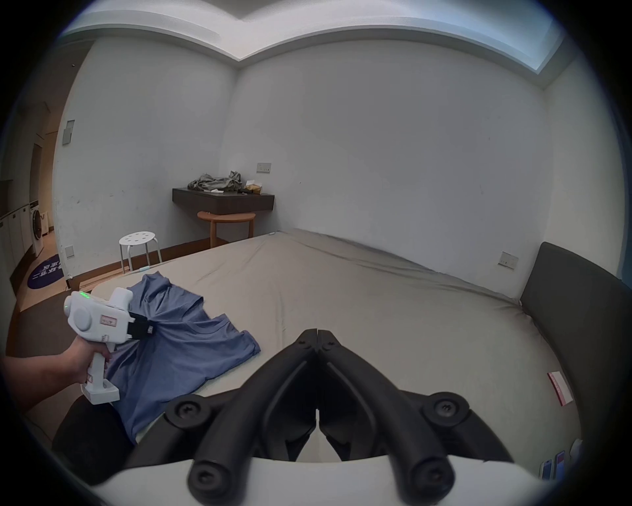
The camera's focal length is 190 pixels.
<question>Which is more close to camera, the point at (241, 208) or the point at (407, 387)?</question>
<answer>the point at (407, 387)</answer>
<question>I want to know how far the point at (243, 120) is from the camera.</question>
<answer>63.1 in</answer>
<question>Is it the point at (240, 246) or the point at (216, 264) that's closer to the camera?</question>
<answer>the point at (216, 264)</answer>
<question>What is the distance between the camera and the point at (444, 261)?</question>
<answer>44.1 in</answer>
